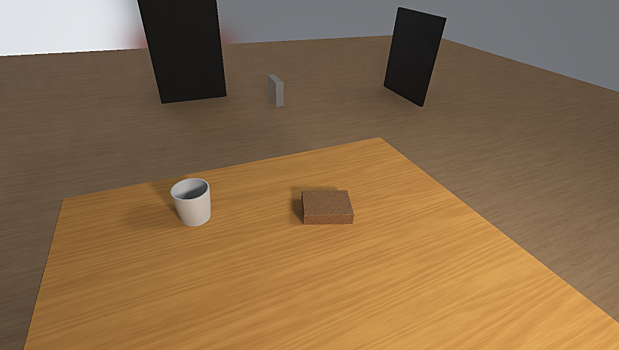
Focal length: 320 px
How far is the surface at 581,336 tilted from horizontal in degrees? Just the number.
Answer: 0
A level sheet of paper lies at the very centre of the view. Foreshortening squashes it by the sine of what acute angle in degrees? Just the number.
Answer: 35
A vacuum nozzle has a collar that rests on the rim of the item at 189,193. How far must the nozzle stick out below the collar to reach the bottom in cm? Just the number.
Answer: 6.8
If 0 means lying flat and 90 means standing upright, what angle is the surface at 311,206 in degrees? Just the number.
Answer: 0
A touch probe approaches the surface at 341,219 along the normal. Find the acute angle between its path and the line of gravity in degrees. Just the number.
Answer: 90
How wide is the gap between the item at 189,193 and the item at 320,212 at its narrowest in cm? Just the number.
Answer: 18.2
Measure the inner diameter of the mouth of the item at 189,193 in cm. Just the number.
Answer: 6.4
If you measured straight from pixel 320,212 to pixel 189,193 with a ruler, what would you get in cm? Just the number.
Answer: 26.4
